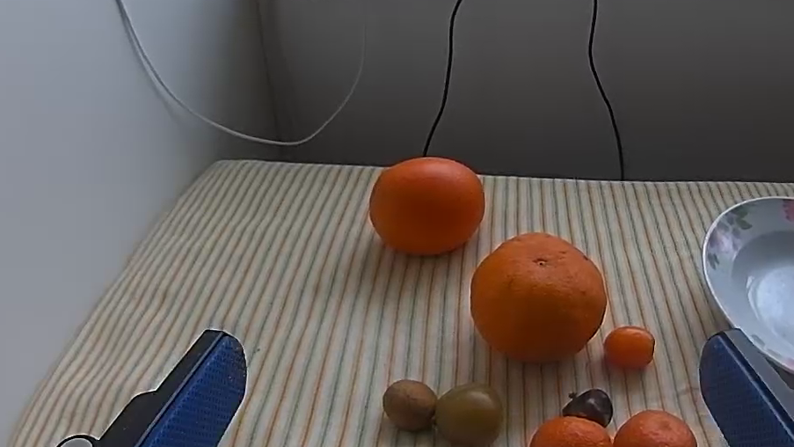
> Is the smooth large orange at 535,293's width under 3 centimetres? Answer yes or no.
No.
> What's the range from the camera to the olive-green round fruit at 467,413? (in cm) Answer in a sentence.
In this image, the depth of the olive-green round fruit at 467,413 is roughly 23.3 centimetres.
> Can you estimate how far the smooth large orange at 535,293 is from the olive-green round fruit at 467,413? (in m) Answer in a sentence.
The 3D distance between the olive-green round fruit at 467,413 and the smooth large orange at 535,293 comes to 0.068 metres.
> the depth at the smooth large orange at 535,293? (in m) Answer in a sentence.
The depth of the smooth large orange at 535,293 is 0.261 metres.
